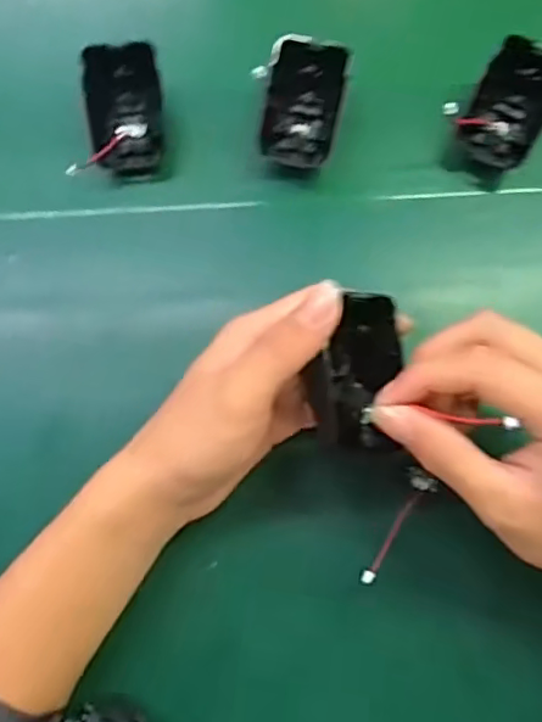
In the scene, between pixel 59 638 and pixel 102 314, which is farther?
pixel 102 314

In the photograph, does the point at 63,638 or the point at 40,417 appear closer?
the point at 63,638

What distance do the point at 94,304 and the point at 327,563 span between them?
18.5 cm

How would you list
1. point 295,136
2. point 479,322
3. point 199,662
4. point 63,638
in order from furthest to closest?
point 295,136
point 199,662
point 63,638
point 479,322

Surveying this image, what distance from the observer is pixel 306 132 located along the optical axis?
0.384 metres

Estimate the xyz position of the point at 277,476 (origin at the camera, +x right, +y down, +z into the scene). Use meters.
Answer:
(0.003, 0.058, 0.354)

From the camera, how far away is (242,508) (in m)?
0.354

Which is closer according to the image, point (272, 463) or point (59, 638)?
point (59, 638)

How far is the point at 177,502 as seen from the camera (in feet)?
0.996

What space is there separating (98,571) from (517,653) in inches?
7.78

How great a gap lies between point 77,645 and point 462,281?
265 millimetres

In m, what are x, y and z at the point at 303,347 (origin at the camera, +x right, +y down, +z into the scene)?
(0.013, -0.006, 0.279)

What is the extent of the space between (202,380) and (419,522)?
134 mm

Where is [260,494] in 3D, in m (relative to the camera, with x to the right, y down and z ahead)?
(-0.005, 0.067, 0.355)

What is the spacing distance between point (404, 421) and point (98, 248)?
0.669 feet

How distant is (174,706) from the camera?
34.7 cm

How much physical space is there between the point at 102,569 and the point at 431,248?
0.791ft

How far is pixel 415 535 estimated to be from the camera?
0.346 meters

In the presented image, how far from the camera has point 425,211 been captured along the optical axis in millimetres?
395

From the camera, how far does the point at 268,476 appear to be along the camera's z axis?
354mm

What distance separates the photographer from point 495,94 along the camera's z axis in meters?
0.377

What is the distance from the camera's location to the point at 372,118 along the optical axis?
0.753 metres

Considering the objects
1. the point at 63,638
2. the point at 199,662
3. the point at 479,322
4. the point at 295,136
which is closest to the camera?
the point at 479,322
